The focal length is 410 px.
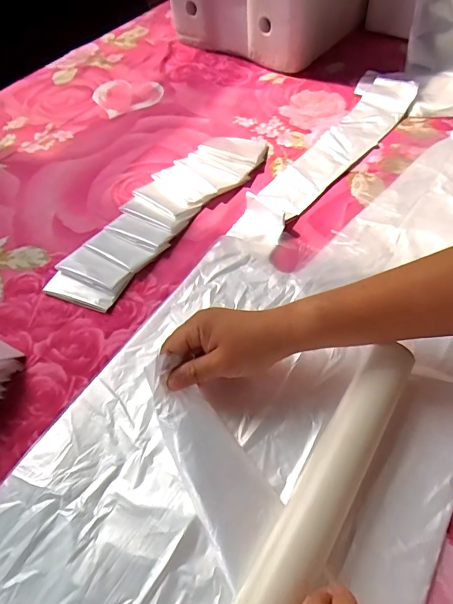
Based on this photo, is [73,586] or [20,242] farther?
[20,242]

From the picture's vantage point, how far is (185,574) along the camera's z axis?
295mm

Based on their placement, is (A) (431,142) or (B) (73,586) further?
(A) (431,142)

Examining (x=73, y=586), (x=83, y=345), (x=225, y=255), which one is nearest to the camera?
(x=73, y=586)

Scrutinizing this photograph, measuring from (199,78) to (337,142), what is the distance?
287 mm

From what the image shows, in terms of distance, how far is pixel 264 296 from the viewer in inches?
17.10

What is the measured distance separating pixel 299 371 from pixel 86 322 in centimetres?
22.3

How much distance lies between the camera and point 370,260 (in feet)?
1.457

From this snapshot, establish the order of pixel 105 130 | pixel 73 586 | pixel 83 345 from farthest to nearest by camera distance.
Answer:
pixel 105 130, pixel 83 345, pixel 73 586

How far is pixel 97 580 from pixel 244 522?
111mm

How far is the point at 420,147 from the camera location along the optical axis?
0.558 meters

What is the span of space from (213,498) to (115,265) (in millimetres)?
266

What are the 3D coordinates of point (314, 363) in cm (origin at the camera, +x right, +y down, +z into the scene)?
(8.2, 5.7, 38.4)

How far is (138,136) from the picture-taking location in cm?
61.0

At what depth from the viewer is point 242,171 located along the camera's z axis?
534 mm

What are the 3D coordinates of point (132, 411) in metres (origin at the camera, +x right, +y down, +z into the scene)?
(-0.084, 0.098, 0.368)

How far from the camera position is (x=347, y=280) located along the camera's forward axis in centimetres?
44.1

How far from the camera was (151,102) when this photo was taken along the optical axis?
66.5 cm

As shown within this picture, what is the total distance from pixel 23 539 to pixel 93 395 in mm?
118

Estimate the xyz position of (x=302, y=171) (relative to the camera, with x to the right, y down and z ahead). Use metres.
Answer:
(0.101, -0.172, 0.544)

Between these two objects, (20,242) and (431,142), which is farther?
(431,142)

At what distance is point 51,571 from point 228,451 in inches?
5.94

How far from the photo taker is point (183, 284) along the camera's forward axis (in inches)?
17.63
